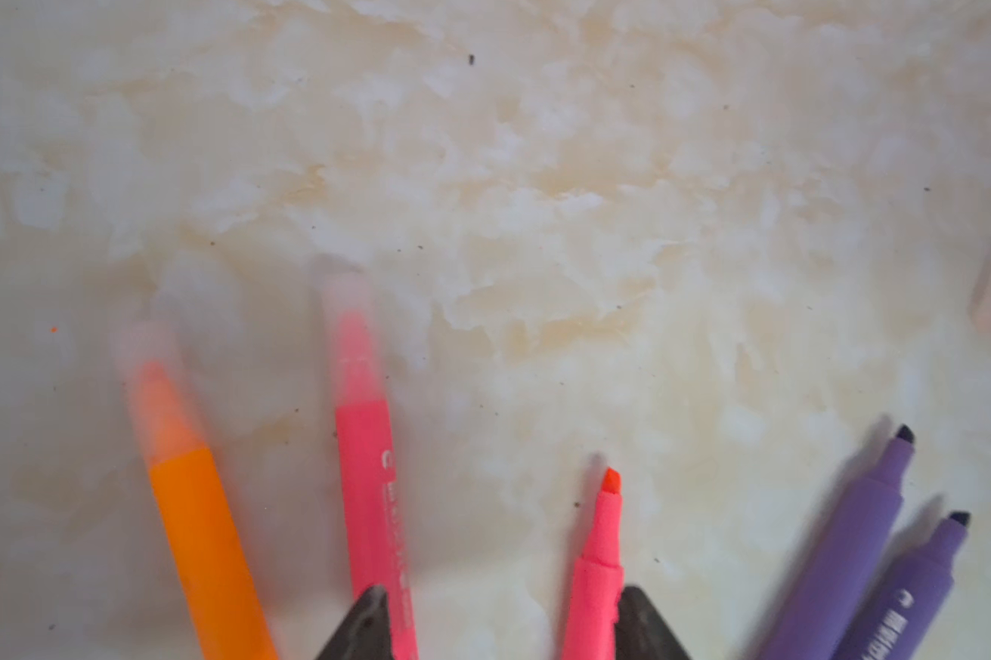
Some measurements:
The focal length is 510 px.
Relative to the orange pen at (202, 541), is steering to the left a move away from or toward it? toward
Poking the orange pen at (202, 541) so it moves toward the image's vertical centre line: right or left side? left
